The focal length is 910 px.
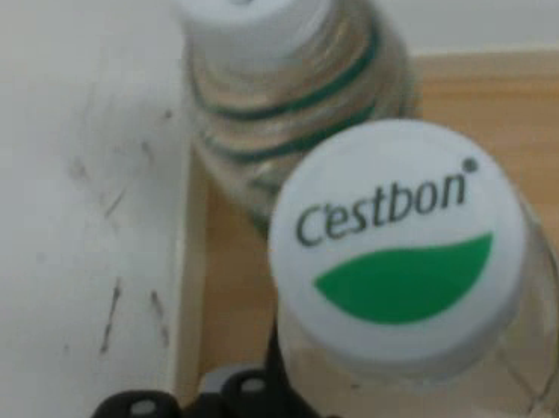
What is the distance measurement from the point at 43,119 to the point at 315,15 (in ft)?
0.804

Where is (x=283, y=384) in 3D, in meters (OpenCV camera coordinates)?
(0.001, 0.028, 0.144)

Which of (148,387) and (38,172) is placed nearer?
(148,387)

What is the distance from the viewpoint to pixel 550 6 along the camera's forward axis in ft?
1.203

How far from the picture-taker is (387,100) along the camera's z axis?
0.205 meters

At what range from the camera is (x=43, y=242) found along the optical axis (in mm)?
369

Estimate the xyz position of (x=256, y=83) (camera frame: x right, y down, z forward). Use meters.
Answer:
(-0.005, -0.025, 0.181)

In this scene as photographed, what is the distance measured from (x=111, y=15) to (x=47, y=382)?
158mm

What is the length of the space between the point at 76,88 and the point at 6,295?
92 mm

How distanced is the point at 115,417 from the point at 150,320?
218mm

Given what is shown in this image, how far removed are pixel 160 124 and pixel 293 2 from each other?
0.224 metres

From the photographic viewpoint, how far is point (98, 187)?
0.373 m

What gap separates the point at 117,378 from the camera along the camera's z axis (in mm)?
347

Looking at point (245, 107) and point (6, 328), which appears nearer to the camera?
point (245, 107)

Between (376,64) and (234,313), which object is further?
(234,313)

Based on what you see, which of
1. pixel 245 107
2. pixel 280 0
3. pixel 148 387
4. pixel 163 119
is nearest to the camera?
pixel 280 0

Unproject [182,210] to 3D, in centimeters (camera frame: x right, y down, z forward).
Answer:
(-3.7, 0.1, 34.2)

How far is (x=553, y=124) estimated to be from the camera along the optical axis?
348 millimetres

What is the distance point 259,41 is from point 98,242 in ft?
0.713

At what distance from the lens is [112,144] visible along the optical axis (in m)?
0.378

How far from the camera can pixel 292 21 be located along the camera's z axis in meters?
0.162

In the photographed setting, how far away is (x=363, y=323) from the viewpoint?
0.129 metres

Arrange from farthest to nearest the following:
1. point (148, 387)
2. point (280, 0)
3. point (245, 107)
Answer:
point (148, 387) > point (245, 107) > point (280, 0)
